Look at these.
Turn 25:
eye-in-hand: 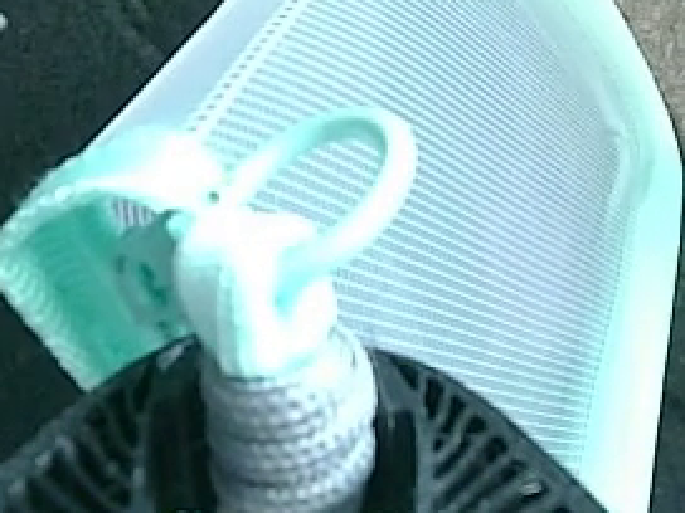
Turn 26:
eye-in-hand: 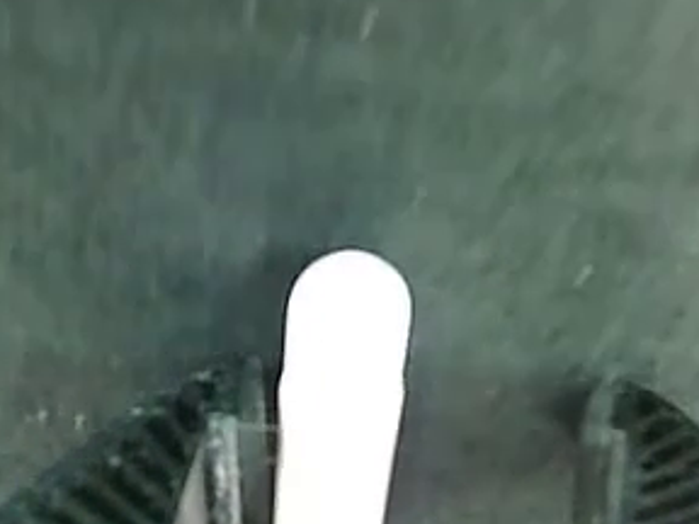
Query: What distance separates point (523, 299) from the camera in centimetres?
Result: 11.7 centimeters
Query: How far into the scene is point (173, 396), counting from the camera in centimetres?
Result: 12.2 centimeters
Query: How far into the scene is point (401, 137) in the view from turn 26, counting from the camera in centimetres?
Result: 10.4 centimeters
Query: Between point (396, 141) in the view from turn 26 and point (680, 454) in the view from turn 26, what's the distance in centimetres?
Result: 4.2 centimeters
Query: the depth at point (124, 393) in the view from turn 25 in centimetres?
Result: 12.1 centimeters
